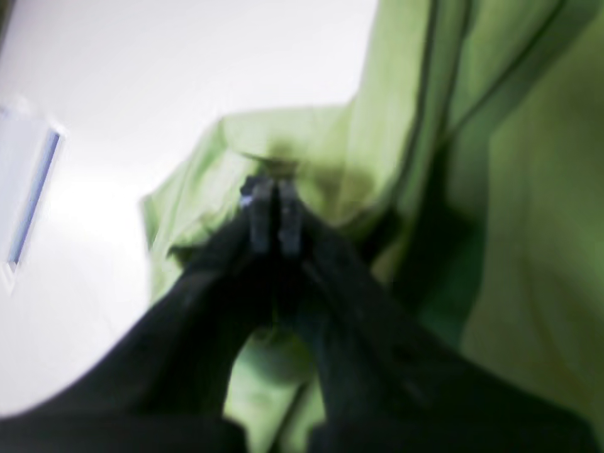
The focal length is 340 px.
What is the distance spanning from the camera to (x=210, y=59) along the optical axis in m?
0.252

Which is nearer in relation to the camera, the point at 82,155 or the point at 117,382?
the point at 117,382

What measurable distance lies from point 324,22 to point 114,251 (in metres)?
0.244

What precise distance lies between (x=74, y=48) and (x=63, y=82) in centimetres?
5.1

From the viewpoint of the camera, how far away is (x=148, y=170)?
0.912 feet

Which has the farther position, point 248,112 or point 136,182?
point 136,182

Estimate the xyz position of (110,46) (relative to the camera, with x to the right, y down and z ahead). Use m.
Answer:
(-0.220, -0.207, 0.379)

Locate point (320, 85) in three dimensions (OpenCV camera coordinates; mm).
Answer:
(9, -74, 182)

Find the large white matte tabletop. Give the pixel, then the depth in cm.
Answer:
(134, 75), 32.9 cm

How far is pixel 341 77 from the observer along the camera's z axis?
0.571ft

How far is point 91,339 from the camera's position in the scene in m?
0.287

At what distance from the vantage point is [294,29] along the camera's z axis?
0.203 metres

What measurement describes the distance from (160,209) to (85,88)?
28.6cm

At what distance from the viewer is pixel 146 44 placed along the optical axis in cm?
32.3

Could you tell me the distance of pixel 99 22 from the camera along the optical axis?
41.8 centimetres

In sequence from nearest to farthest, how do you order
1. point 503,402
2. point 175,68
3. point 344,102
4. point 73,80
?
point 503,402 < point 344,102 < point 175,68 < point 73,80

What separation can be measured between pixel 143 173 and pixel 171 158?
0.042 meters

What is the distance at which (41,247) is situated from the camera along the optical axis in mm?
410
